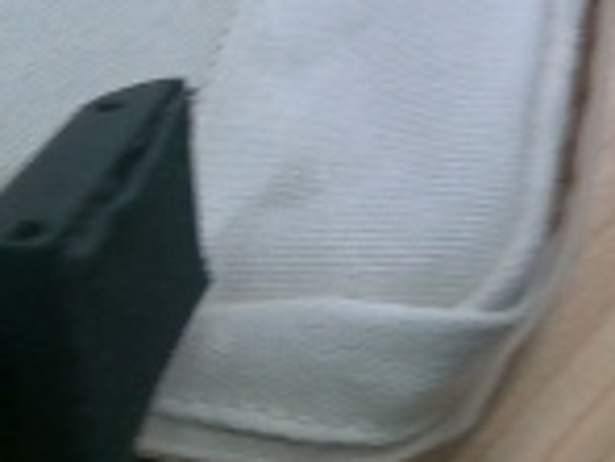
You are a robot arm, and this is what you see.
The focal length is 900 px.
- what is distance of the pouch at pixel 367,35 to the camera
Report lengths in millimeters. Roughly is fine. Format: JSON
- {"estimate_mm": 123}
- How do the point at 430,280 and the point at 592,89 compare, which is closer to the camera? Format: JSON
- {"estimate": "point at 430,280"}
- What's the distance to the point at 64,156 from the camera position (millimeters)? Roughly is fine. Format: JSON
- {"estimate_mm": 83}
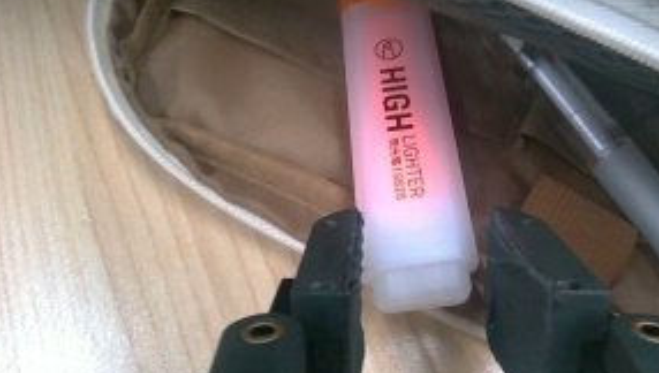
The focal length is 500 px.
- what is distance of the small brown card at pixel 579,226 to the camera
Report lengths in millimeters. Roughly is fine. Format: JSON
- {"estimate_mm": 110}
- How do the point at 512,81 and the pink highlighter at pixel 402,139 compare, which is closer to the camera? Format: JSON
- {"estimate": "pink highlighter at pixel 402,139"}
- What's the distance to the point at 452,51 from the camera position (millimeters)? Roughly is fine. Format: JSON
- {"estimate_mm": 143}
